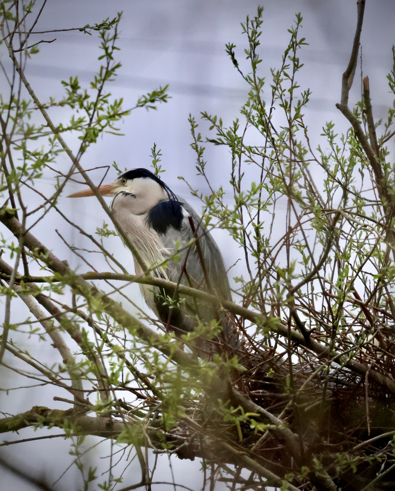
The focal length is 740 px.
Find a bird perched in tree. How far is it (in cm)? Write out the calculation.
Position in the image: (170, 251)
Endpoints: (124, 172), (232, 347)
Span in the image = sqrt((232 - 124)^2 + (347 - 172)^2) = 206 px
Actual span: about 47.0 cm
Distance from the camera = focal length * actual span / span in the image = 740 * 47.0 / 206 = 168.8 cm
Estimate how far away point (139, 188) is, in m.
1.743
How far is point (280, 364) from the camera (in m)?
1.321
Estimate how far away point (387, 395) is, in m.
1.262
